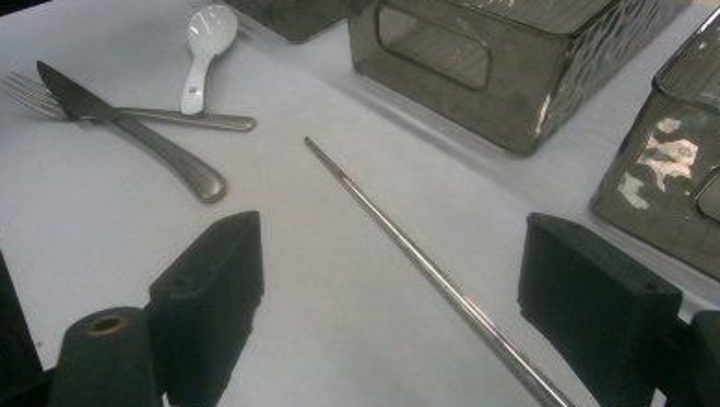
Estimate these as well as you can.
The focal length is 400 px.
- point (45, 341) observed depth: 19 cm
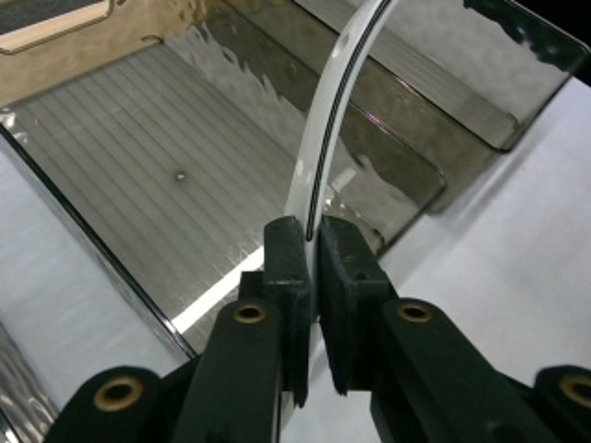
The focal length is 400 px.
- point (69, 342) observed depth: 21 cm
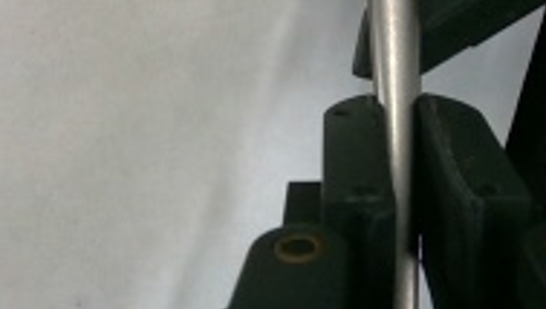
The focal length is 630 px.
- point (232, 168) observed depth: 15 cm
